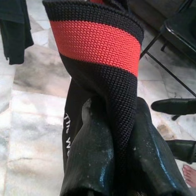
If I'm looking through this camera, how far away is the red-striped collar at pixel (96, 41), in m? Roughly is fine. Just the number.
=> 0.06
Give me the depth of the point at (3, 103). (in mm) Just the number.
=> 808
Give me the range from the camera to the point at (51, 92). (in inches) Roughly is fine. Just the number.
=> 35
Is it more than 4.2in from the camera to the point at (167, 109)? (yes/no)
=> Yes
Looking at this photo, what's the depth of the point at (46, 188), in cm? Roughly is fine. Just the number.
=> 67
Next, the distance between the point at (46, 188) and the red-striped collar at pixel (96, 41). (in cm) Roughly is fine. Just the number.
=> 75
